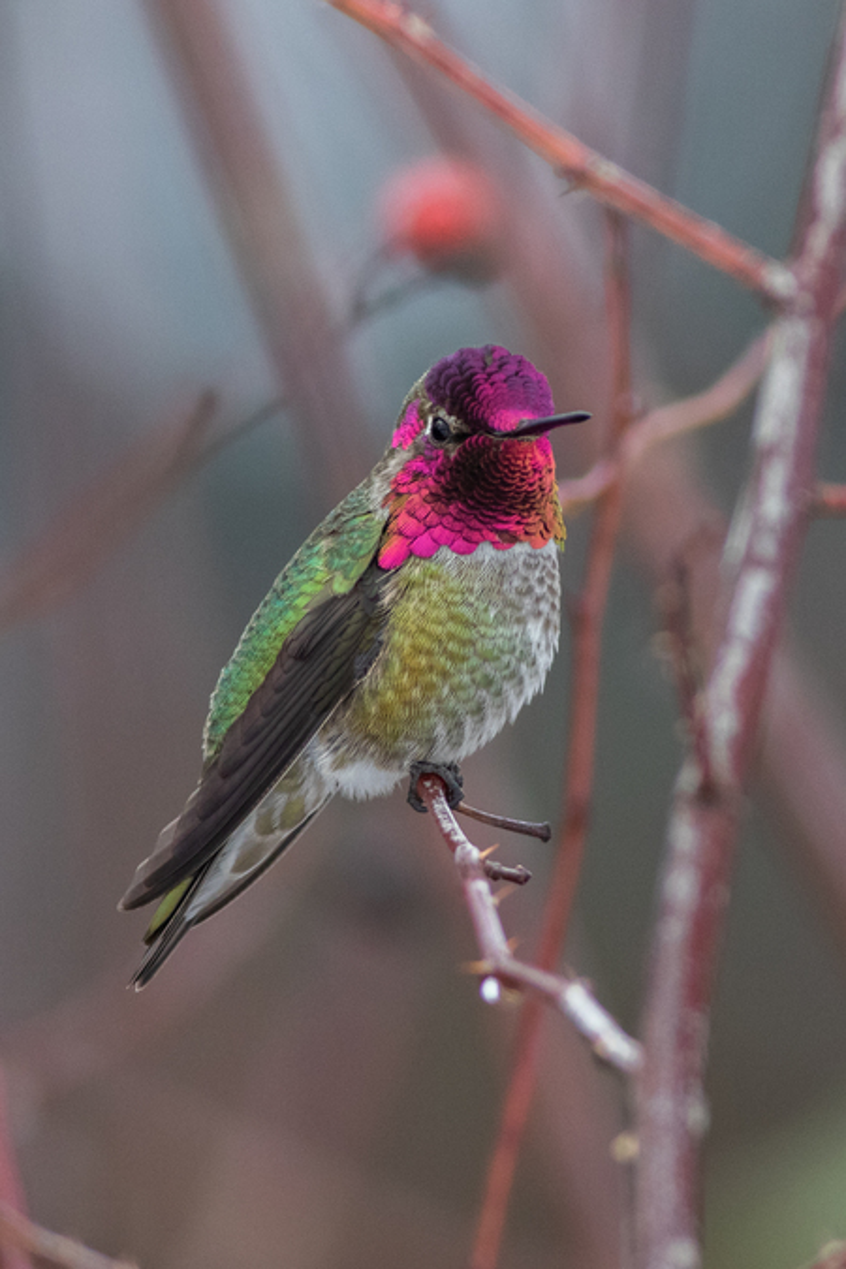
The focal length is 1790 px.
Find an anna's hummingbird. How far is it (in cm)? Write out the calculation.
Location: (380, 638)
Edges: (138, 982), (549, 395)
Apparent span = √((549 − 138)² + (982 − 395)²) = 717 px
True span ≈ 9.7 cm
Distance = focal length × true span / apparent span = 1790 × 9.7 / 717 = 24.2 cm
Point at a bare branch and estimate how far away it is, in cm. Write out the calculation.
Location: (501, 952)
Edges: (418, 783), (625, 1072)
Apparent span = √((625 − 418)² + (1072 − 783)²) = 355 px
True span ≈ 3.9 cm
Distance = focal length × true span / apparent span = 1790 × 3.9 / 355 = 19.7 cm
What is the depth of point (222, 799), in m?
0.213
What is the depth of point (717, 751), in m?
0.262
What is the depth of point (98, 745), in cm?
33.5
